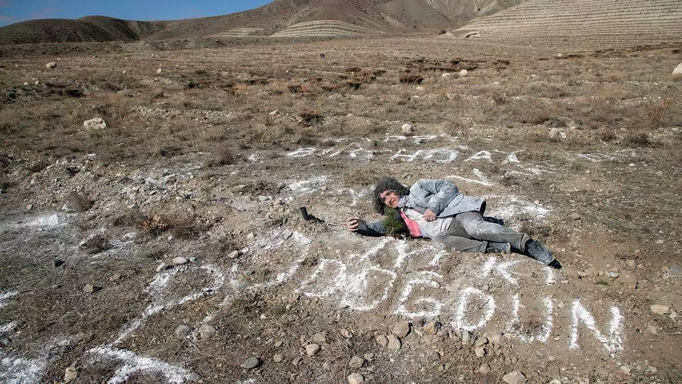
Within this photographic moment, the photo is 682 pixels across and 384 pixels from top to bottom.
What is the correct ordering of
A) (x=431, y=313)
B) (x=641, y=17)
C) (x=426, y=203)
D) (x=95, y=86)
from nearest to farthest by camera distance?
(x=431, y=313) < (x=426, y=203) < (x=95, y=86) < (x=641, y=17)

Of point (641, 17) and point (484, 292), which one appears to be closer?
point (484, 292)

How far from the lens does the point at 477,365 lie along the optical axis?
10.9 feet

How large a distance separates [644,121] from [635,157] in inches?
110

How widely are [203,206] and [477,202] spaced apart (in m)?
4.18

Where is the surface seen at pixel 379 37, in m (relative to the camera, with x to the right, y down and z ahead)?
(6.52, -26.18, 68.88)

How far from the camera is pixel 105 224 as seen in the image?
21.1 feet

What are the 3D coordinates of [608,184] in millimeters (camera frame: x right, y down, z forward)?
(4369, -130, 6621)

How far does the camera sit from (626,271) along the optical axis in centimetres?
430

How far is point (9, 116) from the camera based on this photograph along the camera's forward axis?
13.3 m

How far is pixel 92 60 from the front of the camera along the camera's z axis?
32.1m

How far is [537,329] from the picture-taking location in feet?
11.6

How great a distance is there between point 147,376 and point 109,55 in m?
41.8

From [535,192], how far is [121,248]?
631 centimetres

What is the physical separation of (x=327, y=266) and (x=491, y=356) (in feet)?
6.59

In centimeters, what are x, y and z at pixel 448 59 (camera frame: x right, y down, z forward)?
(824, -1013, 3100)

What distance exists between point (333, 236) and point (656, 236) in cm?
393

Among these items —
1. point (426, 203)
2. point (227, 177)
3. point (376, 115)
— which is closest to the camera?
point (426, 203)

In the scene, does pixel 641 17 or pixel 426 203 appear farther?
pixel 641 17

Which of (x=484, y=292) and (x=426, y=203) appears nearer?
(x=484, y=292)

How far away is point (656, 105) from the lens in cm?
1088

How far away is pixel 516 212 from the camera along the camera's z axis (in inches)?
232

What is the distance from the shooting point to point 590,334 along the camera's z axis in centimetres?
344
